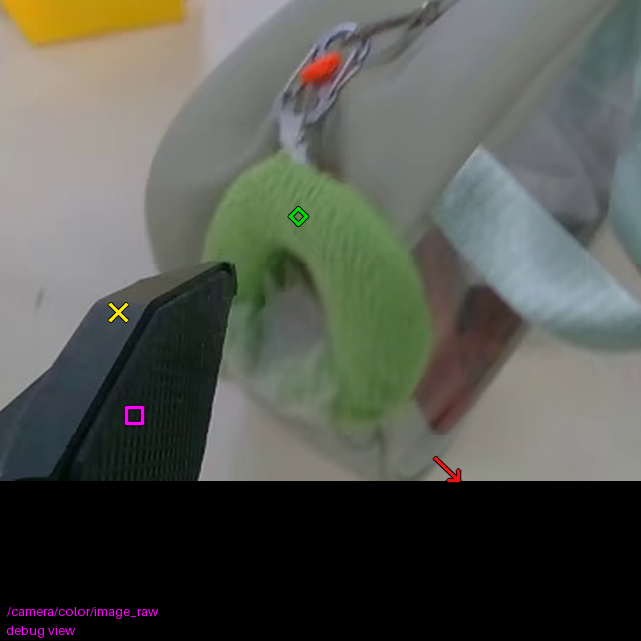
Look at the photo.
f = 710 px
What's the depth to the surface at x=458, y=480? Around 26.5 cm
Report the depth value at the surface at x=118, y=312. Around 8.0 cm
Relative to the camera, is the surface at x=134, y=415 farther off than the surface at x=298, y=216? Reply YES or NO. NO
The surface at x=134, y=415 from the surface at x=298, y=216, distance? Around 7.4 cm
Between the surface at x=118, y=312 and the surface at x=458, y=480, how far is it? Around 21.7 cm
